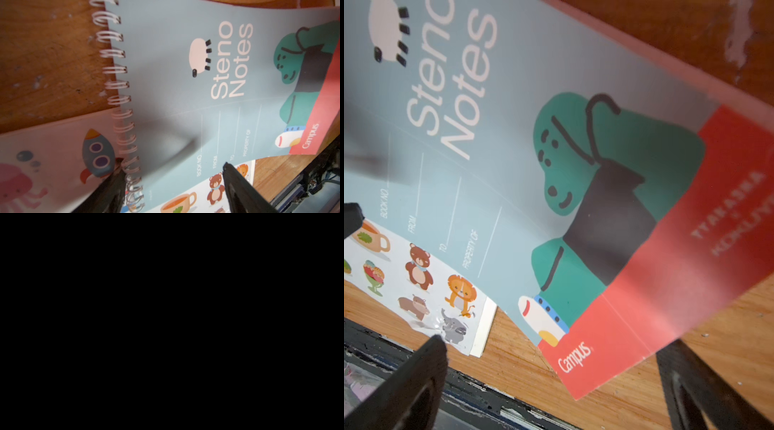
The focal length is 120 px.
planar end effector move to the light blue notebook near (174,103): 0.3 centimeters to the right and 4.7 centimeters up
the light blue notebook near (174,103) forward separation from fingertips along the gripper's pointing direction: 2.0 centimeters
